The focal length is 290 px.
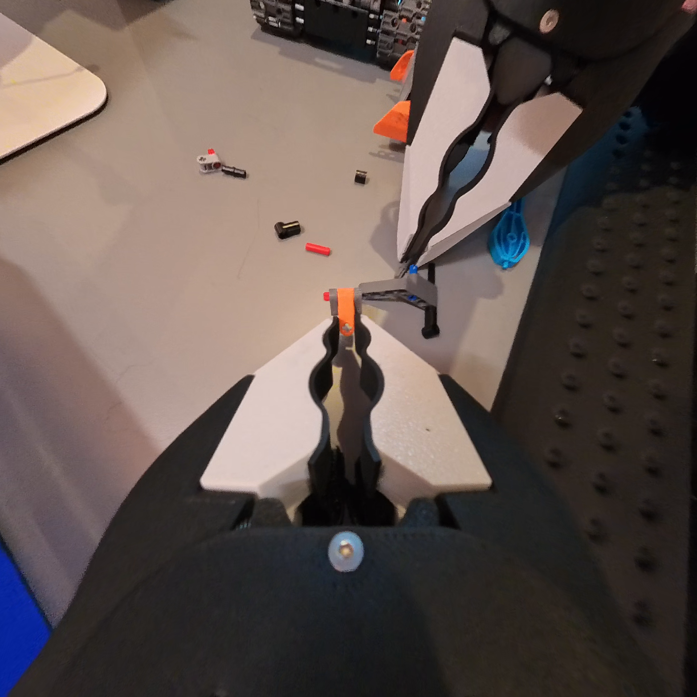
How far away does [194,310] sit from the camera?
0.17 meters

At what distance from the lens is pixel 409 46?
0.833 ft

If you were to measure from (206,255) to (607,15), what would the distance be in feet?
0.68

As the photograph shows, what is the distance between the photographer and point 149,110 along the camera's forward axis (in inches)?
8.73

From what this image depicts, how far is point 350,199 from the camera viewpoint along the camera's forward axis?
0.703 feet

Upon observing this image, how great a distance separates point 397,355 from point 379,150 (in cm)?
21.1

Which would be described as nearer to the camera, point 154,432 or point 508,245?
point 154,432

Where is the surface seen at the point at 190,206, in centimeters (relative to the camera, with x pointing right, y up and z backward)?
(-10.5, 9.5, -19.5)

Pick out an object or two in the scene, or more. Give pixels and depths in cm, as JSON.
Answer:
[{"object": "beam", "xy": [399, 291], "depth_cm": 17.5}, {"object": "red pin", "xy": [317, 249], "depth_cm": 19.0}, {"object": "black connector", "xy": [287, 229], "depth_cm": 19.0}, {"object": "dark studded mat", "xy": [622, 377], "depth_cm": 16.3}, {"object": "black model", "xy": [339, 19], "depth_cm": 25.1}, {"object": "black pin", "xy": [235, 172], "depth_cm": 20.5}]

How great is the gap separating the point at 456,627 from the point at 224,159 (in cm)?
26.9

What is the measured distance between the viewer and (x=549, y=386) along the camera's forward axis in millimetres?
158

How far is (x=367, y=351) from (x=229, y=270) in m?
0.12

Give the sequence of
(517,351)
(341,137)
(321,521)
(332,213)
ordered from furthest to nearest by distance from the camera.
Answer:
(341,137), (332,213), (517,351), (321,521)

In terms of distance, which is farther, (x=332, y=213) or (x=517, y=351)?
(x=332, y=213)

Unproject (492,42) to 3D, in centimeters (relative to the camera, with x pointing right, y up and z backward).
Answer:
(6.0, 12.7, -12.1)

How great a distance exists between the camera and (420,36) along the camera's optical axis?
5.00 inches

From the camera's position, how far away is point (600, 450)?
0.15m

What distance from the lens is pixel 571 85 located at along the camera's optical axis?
120 mm
